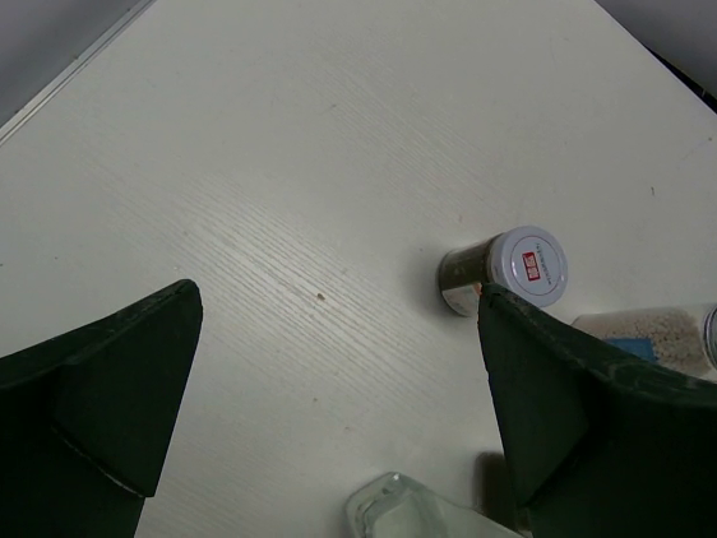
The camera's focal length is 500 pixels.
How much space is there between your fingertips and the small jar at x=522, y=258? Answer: 0.249 m in a straight line.
